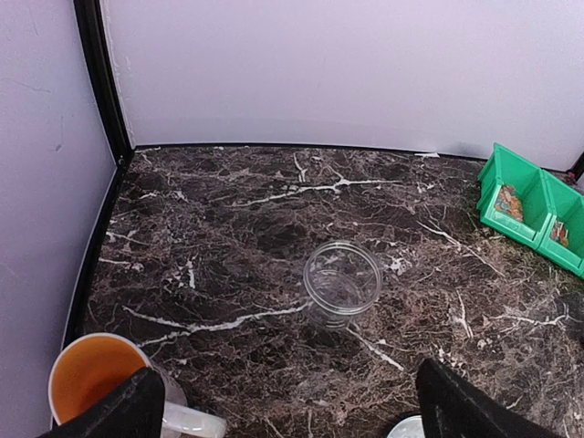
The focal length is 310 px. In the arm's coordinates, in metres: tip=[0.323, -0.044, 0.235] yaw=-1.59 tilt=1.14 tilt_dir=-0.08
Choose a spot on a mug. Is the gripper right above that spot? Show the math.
Mug: pixel (96, 362)
Spot straight below the gripper: (263, 426)
Offset right in the picture ≈ -0.148 m
Offset up in the picture ≈ 0.030 m
Picture right, in the arm's axes = (cos(yaw), sin(yaw)) = (cos(-1.59), sin(-1.59)) = (-0.019, -1.000)
Picture up, in the arm's axes = (-sin(yaw), cos(yaw)) = (1.000, -0.019)
Move = offset right · picture right + offset up · picture up = -0.148 · (-0.019, -1.000) + 0.030 · (1.000, -0.019) = (0.033, 0.147) m
Target = tip + move = (0.323, -0.044) + (0.033, 0.147) = (0.356, 0.103) m
Length of the move = √(0.033² + 0.147²) = 0.151 m
Lined up (within 0.02 m)? 0.151 ≥ 0.02, so no
